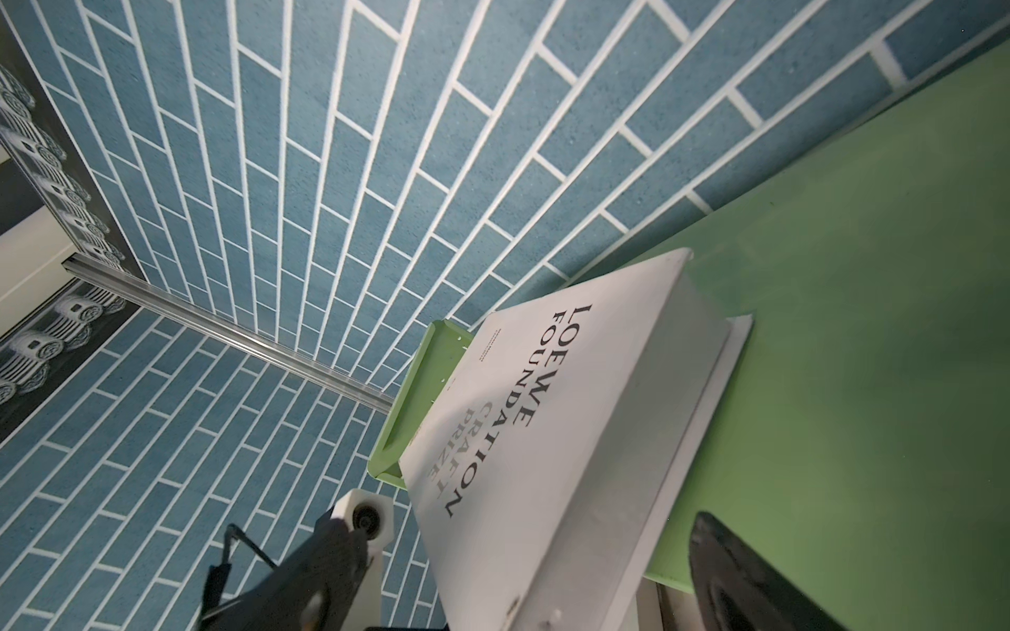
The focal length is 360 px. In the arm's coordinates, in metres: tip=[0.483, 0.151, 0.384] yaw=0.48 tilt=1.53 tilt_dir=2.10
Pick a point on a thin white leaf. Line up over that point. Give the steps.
Thin white leaf: pixel (710, 409)
Going straight down, the gripper lands: below the picture
Gap right in the picture ≈ 0.038 m
Gap up in the picture ≈ 0.066 m
Picture right, in the arm's axes = (cos(yaw), sin(yaw)) = (cos(0.48), sin(0.48)) = (0.887, 0.462)
Picture up, in the arm's axes = (-sin(yaw), cos(yaw)) = (-0.462, 0.887)
Move = gap right · picture right + gap up · picture up = 0.038 · (0.887, 0.462) + 0.066 · (-0.462, 0.887) = (0.003, 0.076) m
Target = tip + move = (0.483, 0.151) + (0.003, 0.076) = (0.486, 0.227) m
Distance to move = √(0.003² + 0.076²) = 0.076 m
Lined up already (within 0.02 m)? 0.076 ≥ 0.02, so no
